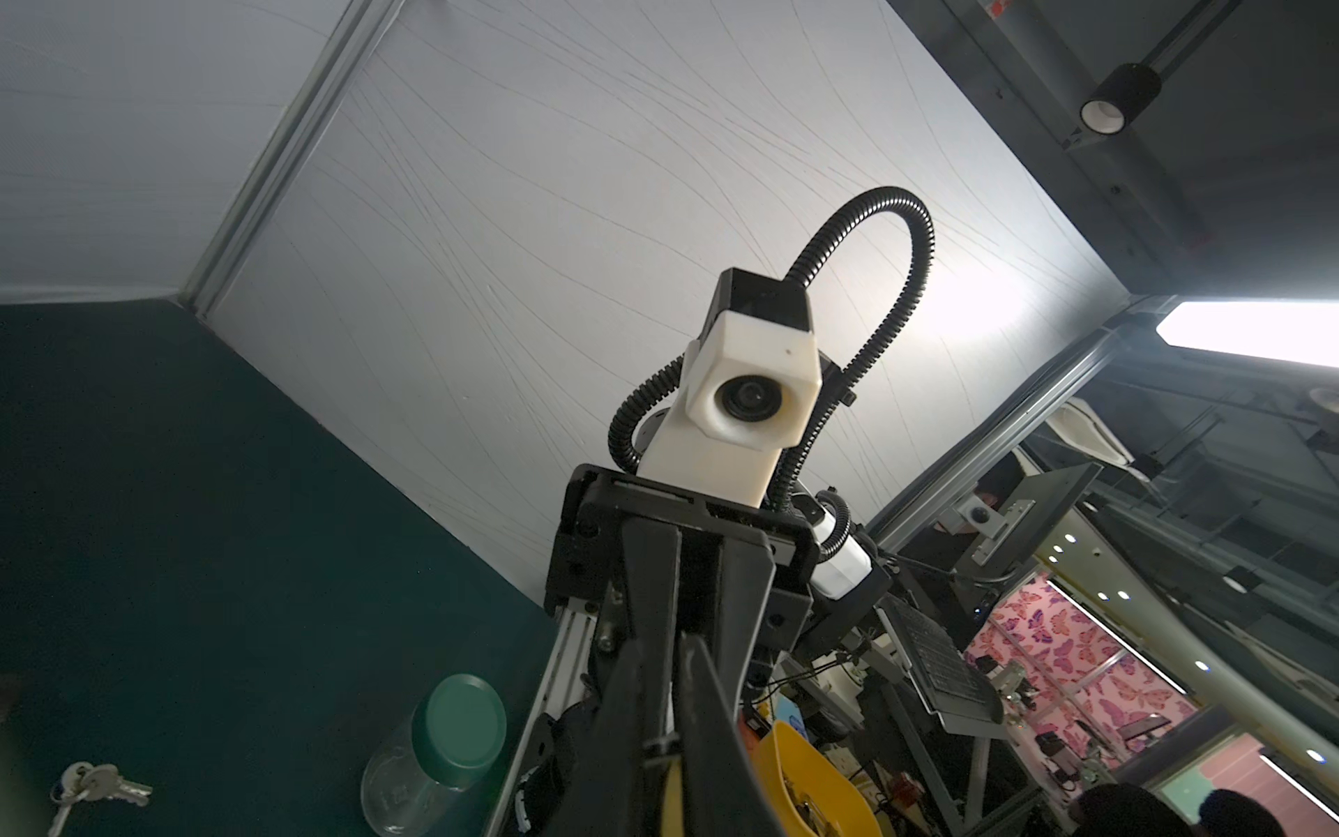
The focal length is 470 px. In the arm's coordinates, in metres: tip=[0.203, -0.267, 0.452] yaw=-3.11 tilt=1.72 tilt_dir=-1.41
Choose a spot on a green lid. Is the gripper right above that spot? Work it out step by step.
Green lid: at (457, 736)
Spot straight below the gripper: below the picture
Error right in the picture ≈ 0.066 m
Error up in the picture ≈ 0.245 m
Picture right, in the arm's axes = (cos(yaw), sin(yaw)) = (cos(-3.11), sin(-3.11)) = (-1.000, -0.032)
Picture up, in the arm's axes = (-sin(yaw), cos(yaw)) = (0.032, -1.000)
Move = error right × picture right + error up × picture up = 0.066 × (-1.000, -0.032) + 0.245 × (0.032, -1.000) = (-0.058, -0.247) m
Target = tip + move = (0.203, -0.267) + (-0.058, -0.247) = (0.145, -0.514) m
Length of the move = √((-0.058)² + (-0.247)²) = 0.254 m
Lined up (within 0.02 m)? 0.254 ≥ 0.02, so no
